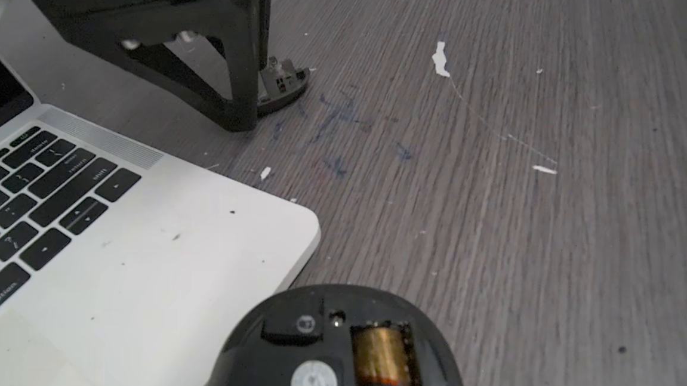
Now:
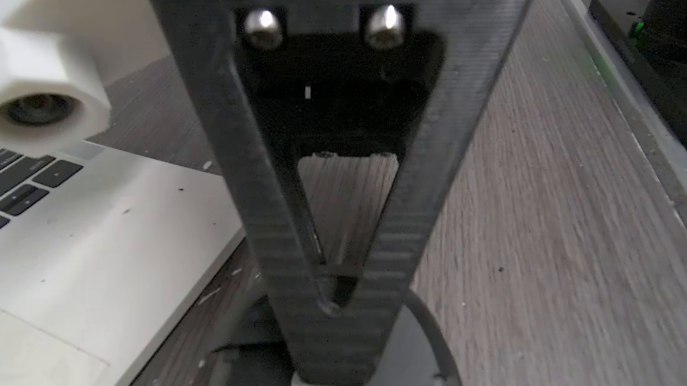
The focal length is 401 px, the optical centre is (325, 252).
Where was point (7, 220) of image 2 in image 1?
[68, 239]
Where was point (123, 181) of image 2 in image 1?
[175, 198]
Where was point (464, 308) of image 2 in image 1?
out of view
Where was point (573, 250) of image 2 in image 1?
out of view
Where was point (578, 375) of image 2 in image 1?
out of view
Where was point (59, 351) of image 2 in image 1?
out of view
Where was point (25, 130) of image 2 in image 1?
moved
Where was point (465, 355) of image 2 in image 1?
out of view
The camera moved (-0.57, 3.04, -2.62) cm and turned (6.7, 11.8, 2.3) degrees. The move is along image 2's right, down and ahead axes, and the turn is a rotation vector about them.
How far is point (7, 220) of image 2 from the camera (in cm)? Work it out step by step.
In image 1: (68, 239)
Lens distortion: small
Without the rotation = (68, 239) rotated by (-6.7, -11.8, -2.3) degrees = (-70, 302)
Disparity in y = 302 - 220 = 82 px
Pixels from centre = 302 - 252 = 50 px
Depth = (focal length * move down - pixels from centre * move ahead) / disparity = (401 * 3.04 - 50 * (-2.62)) / 82 = (1219.04 - (-131)) / 82 = 1350.04 / 82 = 16.5 cm
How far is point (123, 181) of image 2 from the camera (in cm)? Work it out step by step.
In image 1: (175, 198)
Lens distortion: small
Without the rotation = (175, 198) rotated by (-6.7, -11.8, -2.3) degrees = (72, 251)
Disparity in y = 251 - 181 = 70 px
Pixels from centre = 251 - 252 = -1 px
Depth = (focal length * move down - pixels from centre * move ahead) / disparity = (401 * 3.04 - (-1) * (-2.62)) / 70 = (1219.04 - 2.62) / 70 = 1216.42 / 70 = 17.4 cm
